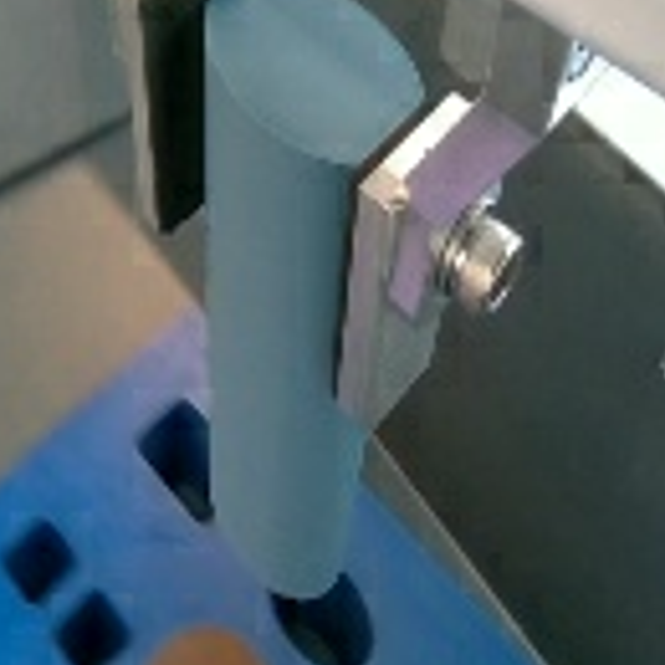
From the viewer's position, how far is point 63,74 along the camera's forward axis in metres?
0.47

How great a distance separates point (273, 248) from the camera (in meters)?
0.13

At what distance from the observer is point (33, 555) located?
305 mm

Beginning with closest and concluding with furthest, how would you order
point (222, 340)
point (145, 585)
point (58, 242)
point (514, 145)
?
1. point (514, 145)
2. point (222, 340)
3. point (145, 585)
4. point (58, 242)

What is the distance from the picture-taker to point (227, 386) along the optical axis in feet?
0.50

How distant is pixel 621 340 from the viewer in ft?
1.03

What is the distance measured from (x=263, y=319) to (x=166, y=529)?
18.8 cm

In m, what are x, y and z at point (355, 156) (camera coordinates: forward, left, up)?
(0.118, -0.003, 0.019)

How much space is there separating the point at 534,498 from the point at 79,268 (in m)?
0.25

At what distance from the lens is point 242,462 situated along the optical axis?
160 mm

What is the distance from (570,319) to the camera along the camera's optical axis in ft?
1.07

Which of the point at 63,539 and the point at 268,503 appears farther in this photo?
the point at 63,539

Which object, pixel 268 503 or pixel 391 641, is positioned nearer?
pixel 268 503

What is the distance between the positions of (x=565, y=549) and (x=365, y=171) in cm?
25.8

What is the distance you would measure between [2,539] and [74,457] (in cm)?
3.8

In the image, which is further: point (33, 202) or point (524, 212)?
point (33, 202)

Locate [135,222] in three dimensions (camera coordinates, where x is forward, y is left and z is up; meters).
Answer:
(0.456, 0.114, 0.047)

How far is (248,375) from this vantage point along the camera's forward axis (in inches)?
5.75

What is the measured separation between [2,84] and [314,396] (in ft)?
1.25

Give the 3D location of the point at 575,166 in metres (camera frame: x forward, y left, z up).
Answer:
(0.315, -0.090, 0.046)

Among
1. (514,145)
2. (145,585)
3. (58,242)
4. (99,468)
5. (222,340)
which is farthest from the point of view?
(58,242)

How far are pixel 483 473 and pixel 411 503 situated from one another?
40 mm

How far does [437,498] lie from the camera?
0.39 meters
